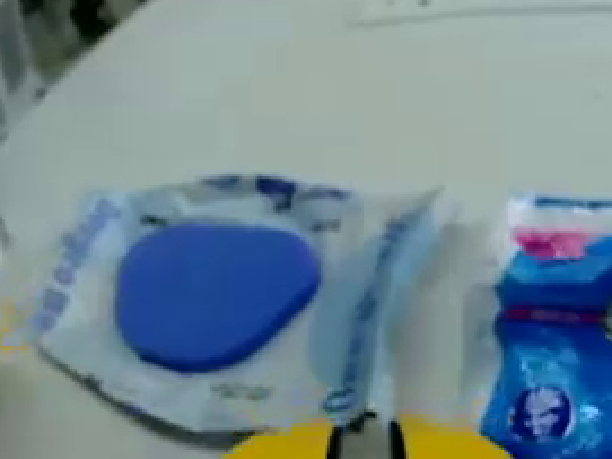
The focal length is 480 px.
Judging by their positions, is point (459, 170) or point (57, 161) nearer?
point (459, 170)

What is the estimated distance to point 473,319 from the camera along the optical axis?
16.1 cm

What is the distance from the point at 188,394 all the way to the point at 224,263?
0.061m

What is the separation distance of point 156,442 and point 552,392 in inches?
5.74

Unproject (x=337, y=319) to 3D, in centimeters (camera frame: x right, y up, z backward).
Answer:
(1.1, -3.3, -17.0)

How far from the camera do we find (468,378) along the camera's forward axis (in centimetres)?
14.8

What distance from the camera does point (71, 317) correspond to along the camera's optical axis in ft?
0.746

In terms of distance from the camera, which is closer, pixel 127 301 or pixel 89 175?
pixel 127 301

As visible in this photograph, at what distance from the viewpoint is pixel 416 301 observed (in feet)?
0.575

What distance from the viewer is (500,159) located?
0.206m

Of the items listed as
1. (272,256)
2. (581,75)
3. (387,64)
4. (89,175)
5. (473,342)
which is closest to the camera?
(473,342)

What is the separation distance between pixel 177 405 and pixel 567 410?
0.437ft

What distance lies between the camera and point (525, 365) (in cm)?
12.9

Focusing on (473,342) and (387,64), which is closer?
(473,342)

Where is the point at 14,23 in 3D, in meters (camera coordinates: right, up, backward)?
(-0.910, 0.610, -1.174)

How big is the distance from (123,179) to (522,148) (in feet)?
0.841

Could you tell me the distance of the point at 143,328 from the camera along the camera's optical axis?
0.199 meters

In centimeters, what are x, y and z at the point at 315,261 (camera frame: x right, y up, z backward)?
(0.4, -1.3, -19.2)

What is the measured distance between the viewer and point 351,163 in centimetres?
24.1

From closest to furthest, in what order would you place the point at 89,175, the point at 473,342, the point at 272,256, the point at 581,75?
the point at 473,342 < the point at 272,256 < the point at 581,75 < the point at 89,175

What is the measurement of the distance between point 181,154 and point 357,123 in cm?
12.2

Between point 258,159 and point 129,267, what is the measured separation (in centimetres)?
9.6

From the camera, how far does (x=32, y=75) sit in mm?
1348
